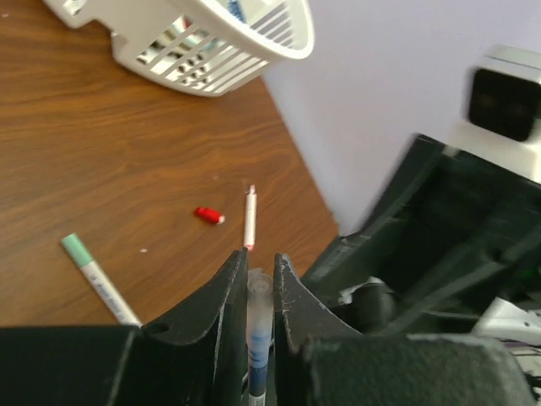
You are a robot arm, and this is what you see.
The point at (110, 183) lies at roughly 37 cm from the camera.
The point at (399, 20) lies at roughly 62 cm from the camera.
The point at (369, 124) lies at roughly 70 cm from the camera.
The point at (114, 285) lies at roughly 33 cm from the camera.
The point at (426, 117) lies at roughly 64 cm from the camera.
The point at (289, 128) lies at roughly 76 cm from the camera.
